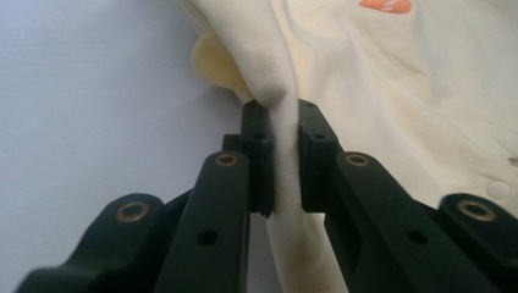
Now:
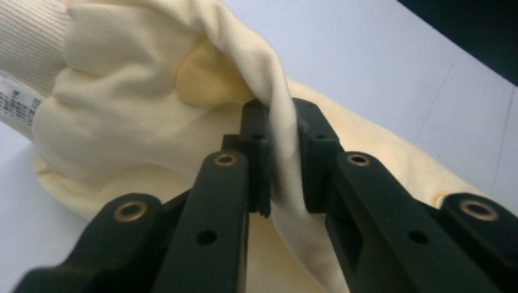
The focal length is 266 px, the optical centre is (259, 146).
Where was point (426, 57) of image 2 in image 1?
out of view
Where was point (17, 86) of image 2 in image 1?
out of view
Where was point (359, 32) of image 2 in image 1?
out of view
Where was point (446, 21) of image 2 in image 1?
out of view
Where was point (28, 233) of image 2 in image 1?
[136, 128]
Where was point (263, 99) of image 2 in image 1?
moved
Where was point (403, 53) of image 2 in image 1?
out of view
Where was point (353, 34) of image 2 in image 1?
out of view
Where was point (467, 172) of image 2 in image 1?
out of view
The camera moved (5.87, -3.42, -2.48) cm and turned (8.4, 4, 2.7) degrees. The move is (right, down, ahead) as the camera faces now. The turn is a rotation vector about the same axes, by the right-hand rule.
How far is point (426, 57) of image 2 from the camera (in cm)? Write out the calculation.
In image 1: out of view, so can't triangulate
Depth ≈ 35.7 cm
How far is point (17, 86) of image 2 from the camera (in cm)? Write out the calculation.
In image 1: out of view, so can't triangulate
Depth ≈ 11.2 cm
